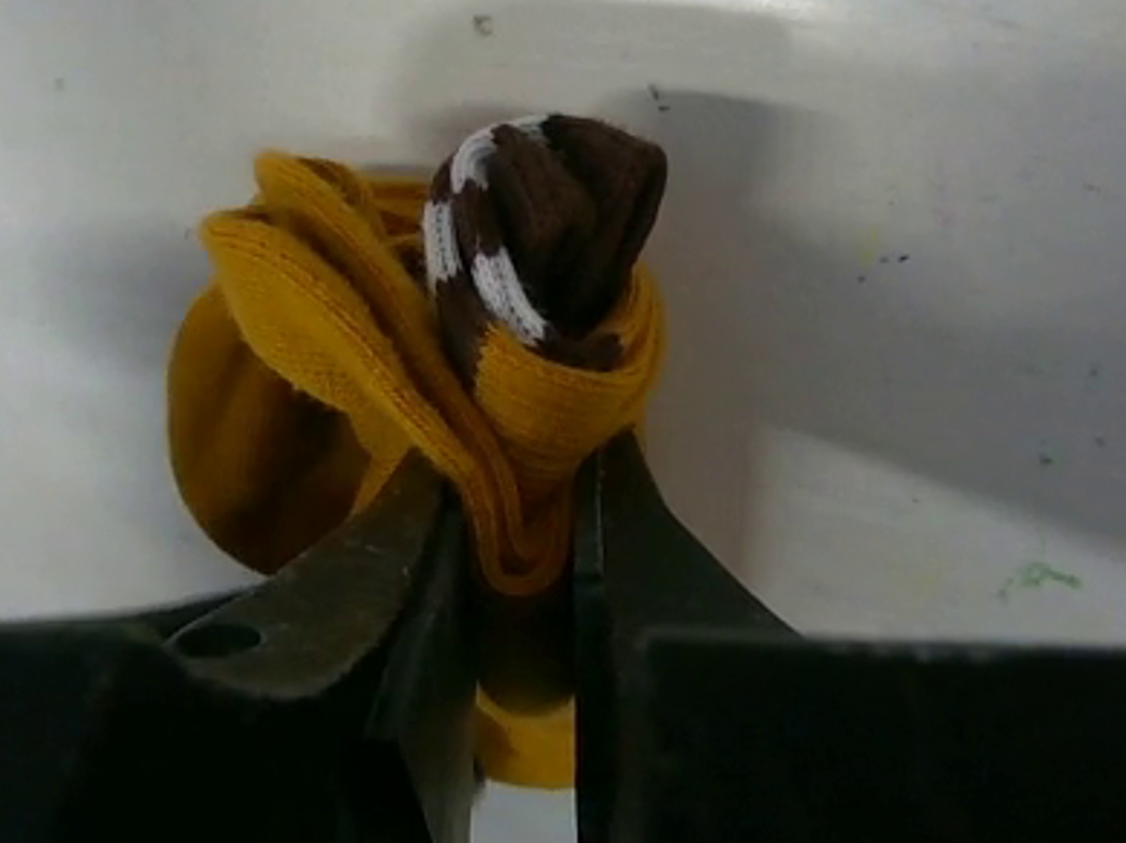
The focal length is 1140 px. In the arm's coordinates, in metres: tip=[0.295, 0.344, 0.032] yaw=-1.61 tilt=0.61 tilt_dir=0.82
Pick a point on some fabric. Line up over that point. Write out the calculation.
Fabric: pixel (474, 327)
Where the gripper would land: (605, 362)
Offset right in the picture ~ 0.003 m
Offset up in the picture ~ 0.026 m
Picture right, in the arm's axes = (cos(yaw), sin(yaw)) = (cos(-1.61), sin(-1.61)) = (-0.039, -0.999)
Picture up, in the arm's axes = (-sin(yaw), cos(yaw)) = (0.999, -0.039)
Move = offset right * picture right + offset up * picture up = 0.003 * (-0.039, -0.999) + 0.026 * (0.999, -0.039) = (0.026, -0.004) m
Target = tip + move = (0.295, 0.344) + (0.026, -0.004) = (0.321, 0.340) m
Distance to move = sqrt(0.026**2 + (-0.004)**2) = 0.026 m
Lined up before moving (within 0.02 m)? 0.026 >= 0.02, so no
